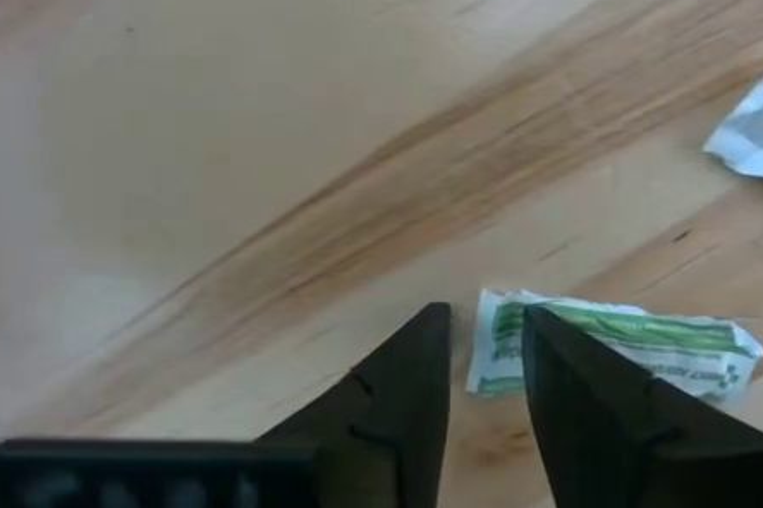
TCP to the white packet near (700, 352), side/vertical/depth components? I'd say 4.7 cm right, 0.8 cm down and 0.3 cm forward.
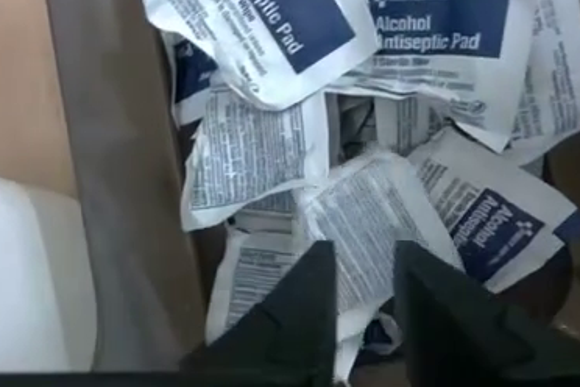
TCP to the small white packet near (261, 147), side/vertical/depth components? I'd say 2.8 cm left, 1.6 cm up and 3.9 cm forward.
